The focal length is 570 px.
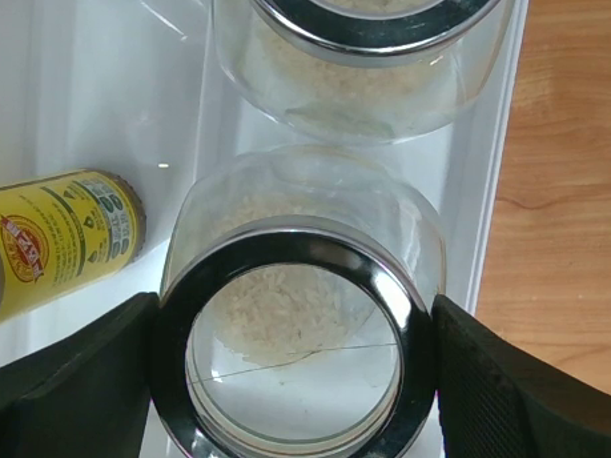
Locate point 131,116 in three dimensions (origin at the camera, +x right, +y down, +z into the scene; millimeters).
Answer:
(-70, -45, 233)

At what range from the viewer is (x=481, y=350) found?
0.340ft

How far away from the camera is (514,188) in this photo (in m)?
0.231

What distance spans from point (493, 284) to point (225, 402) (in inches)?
5.50

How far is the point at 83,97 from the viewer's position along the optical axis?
233 mm

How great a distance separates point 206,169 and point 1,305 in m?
0.105

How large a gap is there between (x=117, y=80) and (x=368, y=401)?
0.164 metres

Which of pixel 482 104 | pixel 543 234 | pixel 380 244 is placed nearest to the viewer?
pixel 380 244

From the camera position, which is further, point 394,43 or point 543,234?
point 543,234

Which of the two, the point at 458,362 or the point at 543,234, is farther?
the point at 543,234

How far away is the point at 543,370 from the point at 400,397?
42mm

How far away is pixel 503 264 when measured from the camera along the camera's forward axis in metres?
0.235

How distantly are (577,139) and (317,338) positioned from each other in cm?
15.0

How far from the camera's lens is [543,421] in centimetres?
7.2

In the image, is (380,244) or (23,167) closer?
(380,244)

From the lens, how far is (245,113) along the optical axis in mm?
225

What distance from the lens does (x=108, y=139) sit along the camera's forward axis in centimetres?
23.5

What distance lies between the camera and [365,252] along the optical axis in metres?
0.126

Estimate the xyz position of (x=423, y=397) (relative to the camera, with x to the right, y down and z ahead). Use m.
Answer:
(0.027, 0.038, 0.129)

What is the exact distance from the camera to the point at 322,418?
0.142 meters

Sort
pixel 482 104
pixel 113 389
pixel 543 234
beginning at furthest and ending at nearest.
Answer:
pixel 543 234, pixel 482 104, pixel 113 389

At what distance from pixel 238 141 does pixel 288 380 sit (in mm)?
111

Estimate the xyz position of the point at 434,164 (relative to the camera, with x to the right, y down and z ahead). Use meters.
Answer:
(0.051, -0.025, 0.225)
